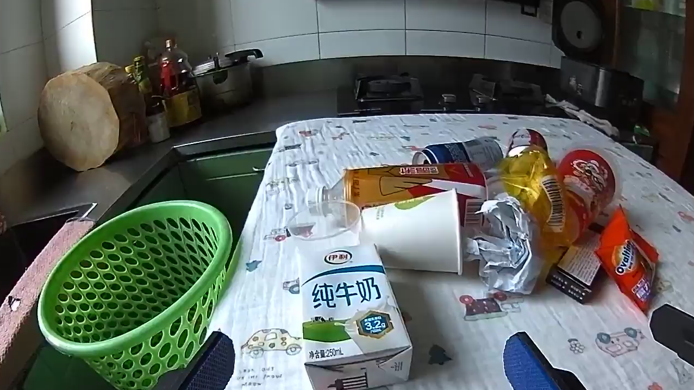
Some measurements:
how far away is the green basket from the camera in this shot 0.409 m
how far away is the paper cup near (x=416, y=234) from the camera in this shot 0.263 m
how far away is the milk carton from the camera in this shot 0.190 m
